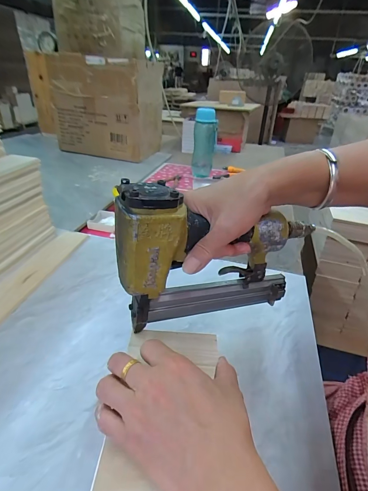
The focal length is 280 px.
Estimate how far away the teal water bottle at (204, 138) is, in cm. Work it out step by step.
Opposite edges: (207, 107), (200, 178)
Physical size ≈ 25.9 cm
Size in pixels = √((207 − 200)² + (178 − 107)²) = 71 px
Depth = focal length × physical size ÷ size in pixels = 280 × 25.9 ÷ 71 = 102.1 cm
